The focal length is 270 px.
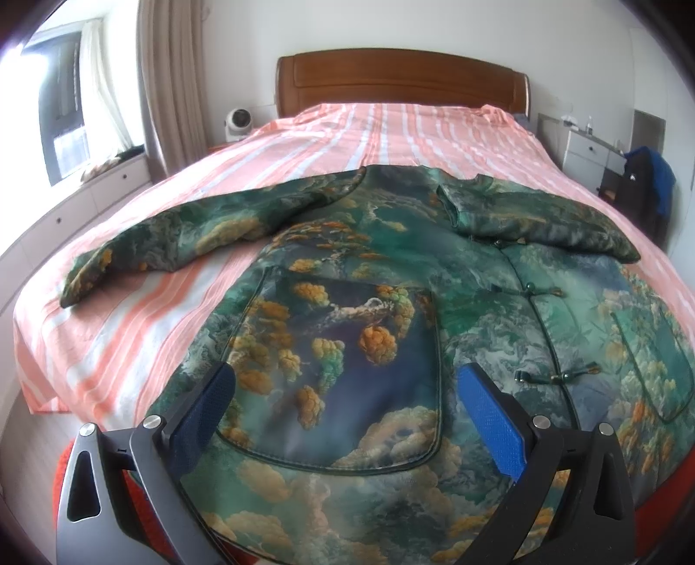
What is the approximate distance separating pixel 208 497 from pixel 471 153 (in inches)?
43.48

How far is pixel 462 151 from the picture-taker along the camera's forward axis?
2.755 feet

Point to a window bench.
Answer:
(78,196)

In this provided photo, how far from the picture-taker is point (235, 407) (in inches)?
5.20

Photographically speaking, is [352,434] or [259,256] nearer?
[352,434]

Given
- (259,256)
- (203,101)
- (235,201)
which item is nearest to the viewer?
(259,256)

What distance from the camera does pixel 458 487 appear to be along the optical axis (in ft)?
0.324

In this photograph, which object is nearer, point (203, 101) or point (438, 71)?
point (438, 71)

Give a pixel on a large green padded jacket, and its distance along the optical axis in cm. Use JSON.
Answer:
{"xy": [374, 270], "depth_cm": 21.8}

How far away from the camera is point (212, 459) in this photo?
0.111 m

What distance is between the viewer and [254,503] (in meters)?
0.097

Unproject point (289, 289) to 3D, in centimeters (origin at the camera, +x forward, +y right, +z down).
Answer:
(19.6, -4.1, 0.0)

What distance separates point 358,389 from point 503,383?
0.090 m

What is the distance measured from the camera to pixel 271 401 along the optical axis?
0.449 ft

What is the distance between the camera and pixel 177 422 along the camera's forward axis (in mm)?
63

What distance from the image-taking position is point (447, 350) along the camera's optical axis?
160mm

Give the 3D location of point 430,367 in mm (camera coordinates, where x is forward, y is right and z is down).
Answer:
(150, 51, 47)

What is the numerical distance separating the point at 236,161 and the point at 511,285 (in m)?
0.710
